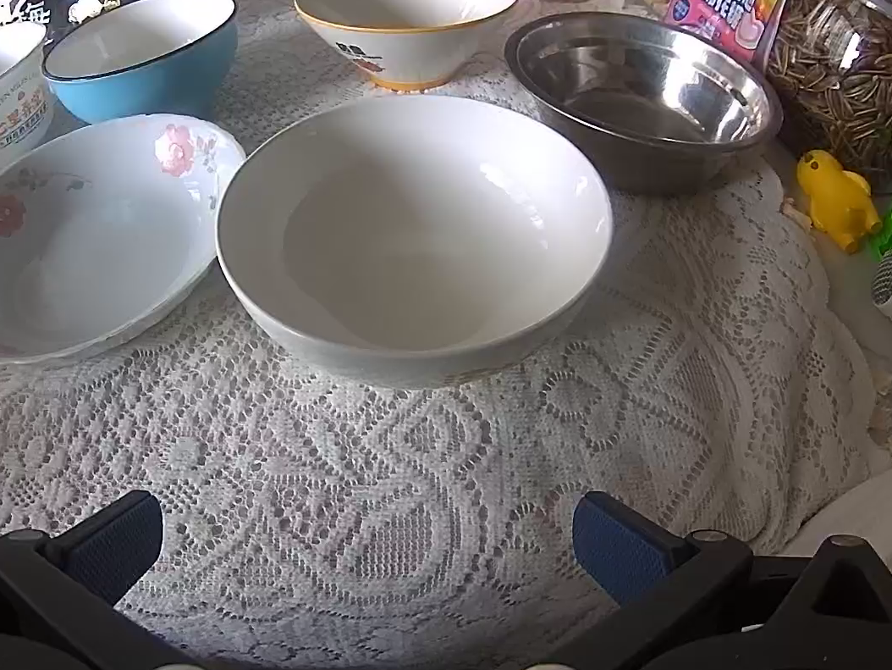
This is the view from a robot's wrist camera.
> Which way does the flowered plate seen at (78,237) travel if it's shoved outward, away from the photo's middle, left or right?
left
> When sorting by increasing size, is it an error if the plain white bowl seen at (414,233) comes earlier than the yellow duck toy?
yes
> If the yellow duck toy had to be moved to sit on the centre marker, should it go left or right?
left
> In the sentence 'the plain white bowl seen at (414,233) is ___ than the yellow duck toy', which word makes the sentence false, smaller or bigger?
smaller
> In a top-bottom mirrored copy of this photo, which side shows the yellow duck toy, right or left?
right
